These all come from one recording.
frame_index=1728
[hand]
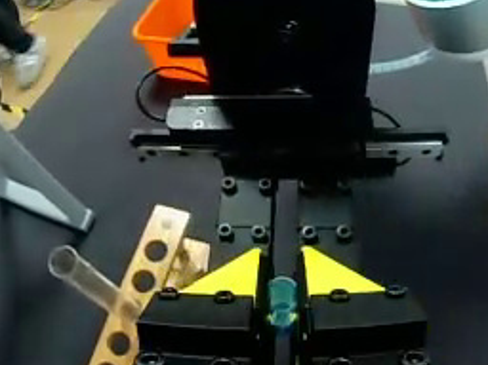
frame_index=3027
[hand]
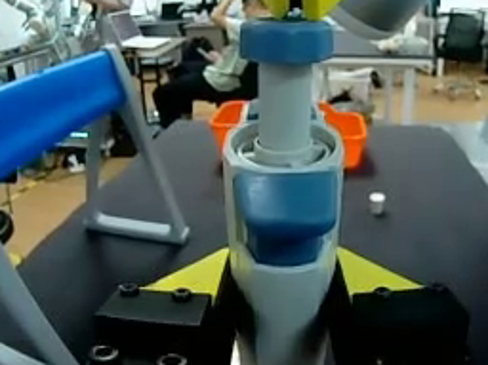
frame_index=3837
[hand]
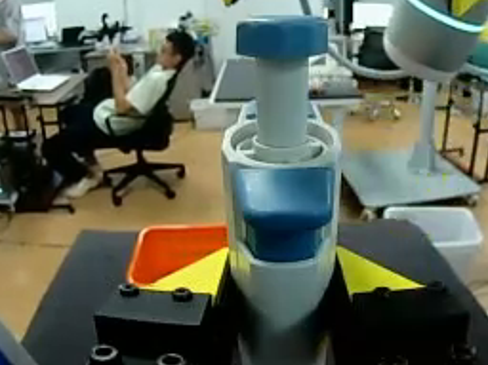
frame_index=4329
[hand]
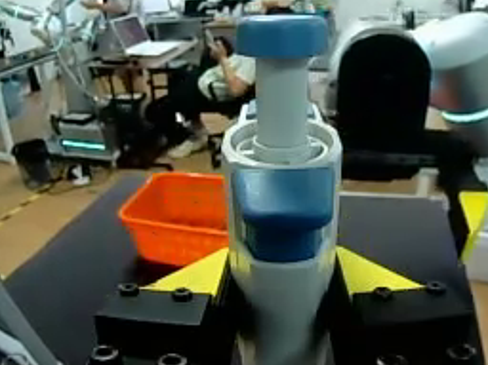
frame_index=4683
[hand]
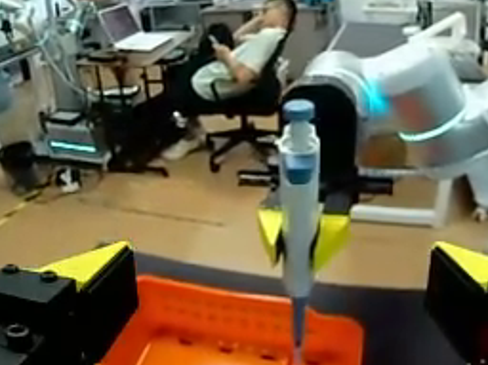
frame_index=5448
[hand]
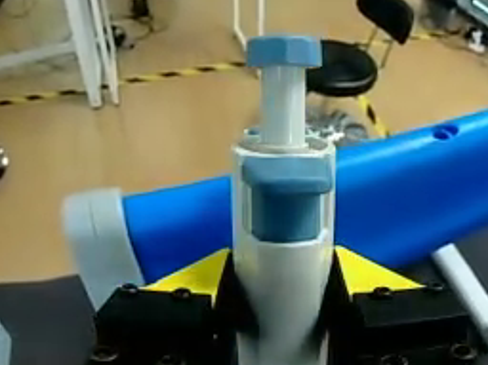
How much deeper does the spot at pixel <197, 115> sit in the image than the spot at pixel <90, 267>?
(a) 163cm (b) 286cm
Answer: a
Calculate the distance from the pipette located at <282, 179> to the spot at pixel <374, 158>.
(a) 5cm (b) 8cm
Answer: b
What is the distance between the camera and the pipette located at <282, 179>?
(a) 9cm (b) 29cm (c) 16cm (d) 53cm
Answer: a
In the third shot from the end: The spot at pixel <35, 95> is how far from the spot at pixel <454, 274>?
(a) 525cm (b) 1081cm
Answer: a
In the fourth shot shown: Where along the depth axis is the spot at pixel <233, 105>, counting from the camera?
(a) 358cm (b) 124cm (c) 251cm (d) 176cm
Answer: c
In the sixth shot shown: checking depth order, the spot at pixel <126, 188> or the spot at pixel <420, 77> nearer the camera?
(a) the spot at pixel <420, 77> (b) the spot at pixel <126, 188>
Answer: b
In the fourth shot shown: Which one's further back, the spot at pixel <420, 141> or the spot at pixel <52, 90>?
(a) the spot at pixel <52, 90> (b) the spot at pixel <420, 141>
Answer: a
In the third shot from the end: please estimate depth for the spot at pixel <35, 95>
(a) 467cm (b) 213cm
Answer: a
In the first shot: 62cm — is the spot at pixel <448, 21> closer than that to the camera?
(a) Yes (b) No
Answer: a
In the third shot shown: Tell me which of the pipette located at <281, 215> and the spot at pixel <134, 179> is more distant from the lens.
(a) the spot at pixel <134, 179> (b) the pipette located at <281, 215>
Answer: a
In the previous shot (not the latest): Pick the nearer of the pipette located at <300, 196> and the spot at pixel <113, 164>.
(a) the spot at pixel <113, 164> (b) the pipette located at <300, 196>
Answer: b
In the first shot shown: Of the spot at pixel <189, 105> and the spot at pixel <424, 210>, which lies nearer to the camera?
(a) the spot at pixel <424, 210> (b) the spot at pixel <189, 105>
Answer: b
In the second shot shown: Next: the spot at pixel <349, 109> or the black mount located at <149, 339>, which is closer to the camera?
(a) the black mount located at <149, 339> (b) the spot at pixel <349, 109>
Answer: a
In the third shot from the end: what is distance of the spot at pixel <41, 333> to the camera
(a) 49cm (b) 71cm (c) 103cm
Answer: a
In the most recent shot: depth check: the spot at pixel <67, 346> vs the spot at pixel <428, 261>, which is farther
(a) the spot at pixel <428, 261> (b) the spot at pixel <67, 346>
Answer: a
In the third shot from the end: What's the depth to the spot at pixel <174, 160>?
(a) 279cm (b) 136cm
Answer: a
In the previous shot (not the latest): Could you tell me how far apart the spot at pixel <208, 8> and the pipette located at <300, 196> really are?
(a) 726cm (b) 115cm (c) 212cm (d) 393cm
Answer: d
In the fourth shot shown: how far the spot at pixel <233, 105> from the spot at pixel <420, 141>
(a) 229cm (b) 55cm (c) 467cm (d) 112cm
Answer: a
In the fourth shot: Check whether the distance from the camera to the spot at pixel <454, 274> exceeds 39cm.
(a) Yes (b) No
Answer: a
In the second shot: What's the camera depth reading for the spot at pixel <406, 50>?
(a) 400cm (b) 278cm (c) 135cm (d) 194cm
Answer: d
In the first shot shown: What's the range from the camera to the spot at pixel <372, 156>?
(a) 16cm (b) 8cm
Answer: a
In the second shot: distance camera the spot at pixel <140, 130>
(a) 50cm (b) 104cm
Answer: a
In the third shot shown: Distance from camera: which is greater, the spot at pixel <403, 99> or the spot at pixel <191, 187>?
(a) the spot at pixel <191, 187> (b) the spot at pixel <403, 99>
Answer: b
